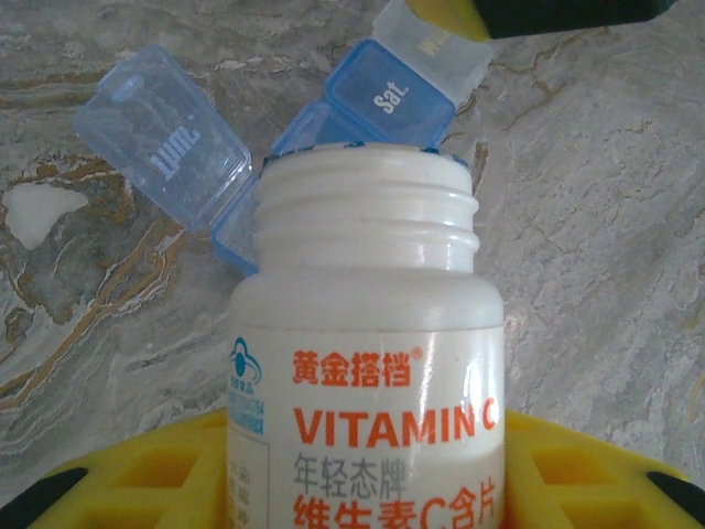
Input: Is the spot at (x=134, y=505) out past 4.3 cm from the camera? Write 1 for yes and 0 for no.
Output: 1
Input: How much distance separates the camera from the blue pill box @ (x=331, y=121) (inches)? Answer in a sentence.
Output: The range from the camera to the blue pill box @ (x=331, y=121) is 5.2 in.
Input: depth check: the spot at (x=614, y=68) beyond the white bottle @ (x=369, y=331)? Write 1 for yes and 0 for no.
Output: 1
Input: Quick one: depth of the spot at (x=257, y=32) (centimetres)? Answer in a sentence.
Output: The camera sees the spot at (x=257, y=32) at a depth of 15.5 cm.
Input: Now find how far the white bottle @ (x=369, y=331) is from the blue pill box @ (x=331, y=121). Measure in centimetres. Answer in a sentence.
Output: Measured in 3D, the distance from the blue pill box @ (x=331, y=121) to the white bottle @ (x=369, y=331) is 9.2 cm.
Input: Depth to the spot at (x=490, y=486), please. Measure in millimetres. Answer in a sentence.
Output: Relative to the camera, the spot at (x=490, y=486) sits at a depth of 62 mm.
